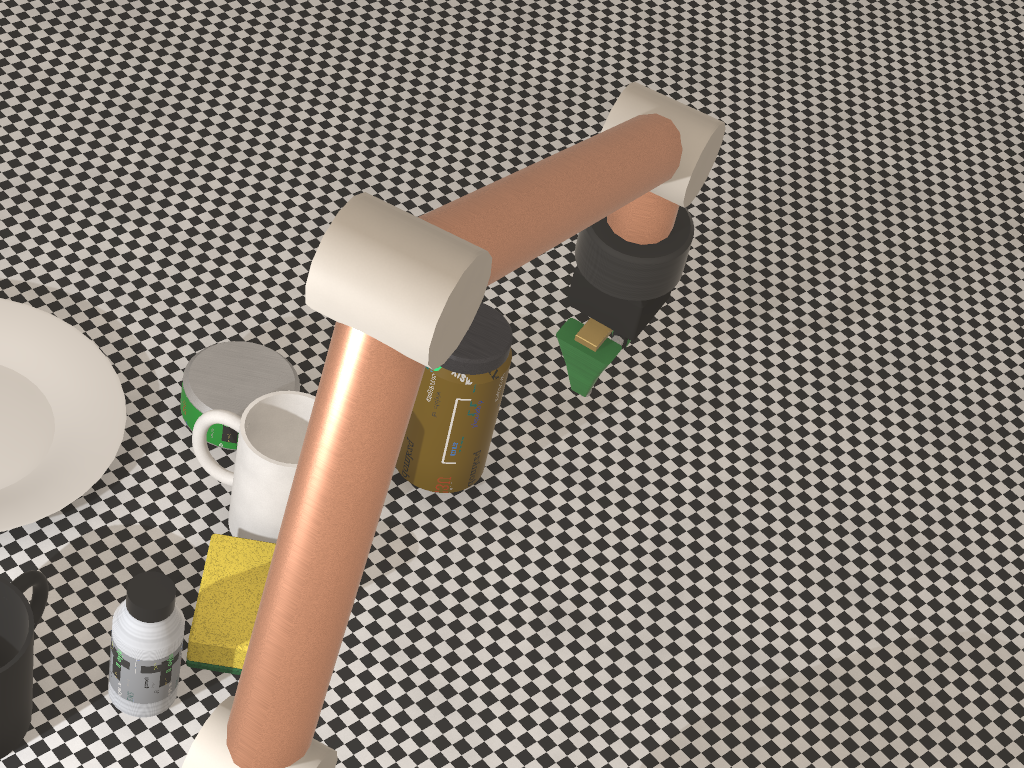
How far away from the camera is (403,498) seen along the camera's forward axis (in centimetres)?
148.9

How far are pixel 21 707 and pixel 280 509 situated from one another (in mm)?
223

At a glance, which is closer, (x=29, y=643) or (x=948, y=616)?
(x=29, y=643)

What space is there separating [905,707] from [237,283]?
60.3 centimetres

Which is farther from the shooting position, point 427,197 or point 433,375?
point 427,197

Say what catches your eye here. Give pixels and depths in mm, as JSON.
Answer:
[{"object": "bottle", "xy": [146, 647], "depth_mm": 1269}, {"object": "mug", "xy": [21, 666], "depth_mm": 1234}]

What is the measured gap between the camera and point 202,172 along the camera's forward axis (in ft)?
5.572

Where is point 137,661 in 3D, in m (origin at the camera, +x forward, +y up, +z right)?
(1.278, -0.172, -0.232)

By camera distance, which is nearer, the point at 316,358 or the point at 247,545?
the point at 247,545

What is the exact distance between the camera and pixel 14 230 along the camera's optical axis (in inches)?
63.41

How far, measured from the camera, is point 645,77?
6.237ft

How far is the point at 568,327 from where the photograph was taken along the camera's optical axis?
1.421 meters

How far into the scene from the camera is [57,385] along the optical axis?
58.85 inches

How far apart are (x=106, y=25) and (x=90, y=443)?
0.509m

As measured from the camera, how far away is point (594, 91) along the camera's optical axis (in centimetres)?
187.2

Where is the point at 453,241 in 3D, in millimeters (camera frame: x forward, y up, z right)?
(916, 63, -26)

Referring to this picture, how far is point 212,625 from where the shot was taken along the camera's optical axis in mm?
1343

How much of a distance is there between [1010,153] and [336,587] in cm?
111.1
